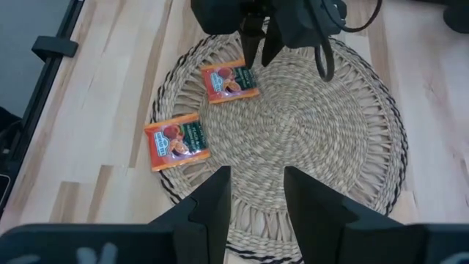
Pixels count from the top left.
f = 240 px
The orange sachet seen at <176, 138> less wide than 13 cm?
Yes.
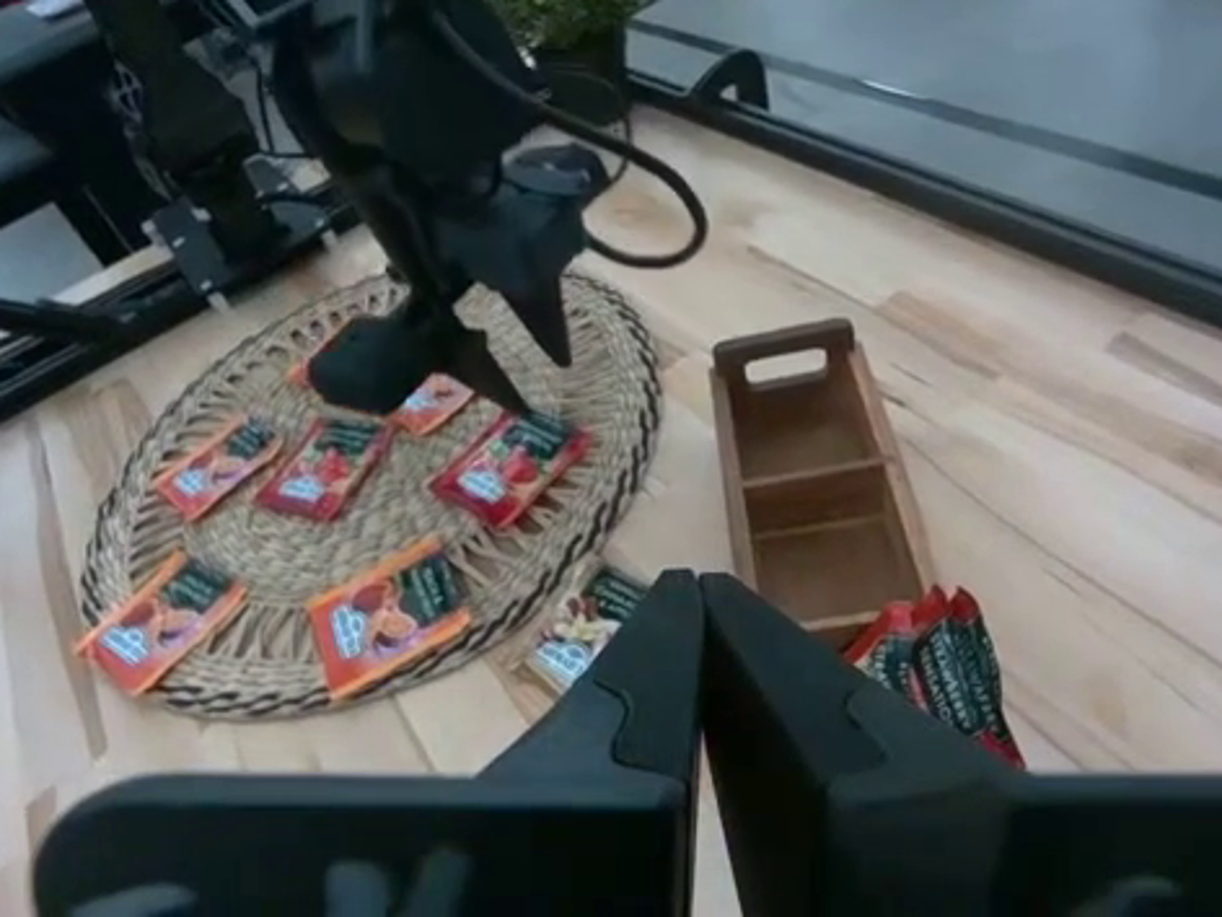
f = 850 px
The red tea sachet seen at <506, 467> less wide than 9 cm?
Yes.
